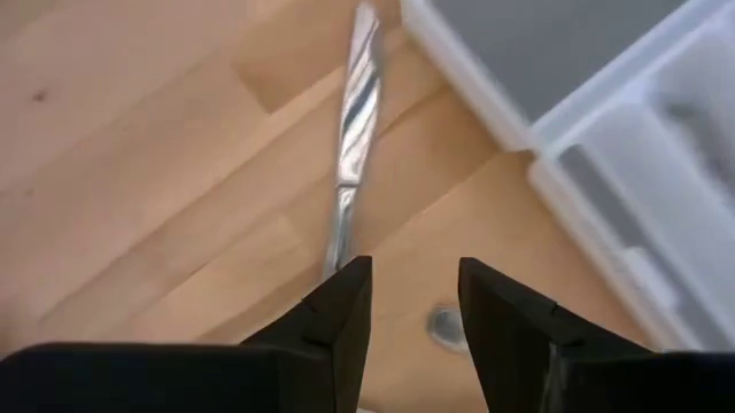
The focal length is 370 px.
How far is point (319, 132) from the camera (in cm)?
20.6
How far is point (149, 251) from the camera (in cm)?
19.5
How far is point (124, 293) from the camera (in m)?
0.193
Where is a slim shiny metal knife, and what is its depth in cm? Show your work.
Position in the image: (361, 101)
Edges: (338, 139), (371, 143)
Size in pixels = sqrt((371 - 338)^2 + (143 - 139)^2) = 33 px
Actual size ≈ 1.8 cm
Distance from the camera = focal length * actual size / size in pixels = 370 * 1.8 / 33 = 20.2 cm
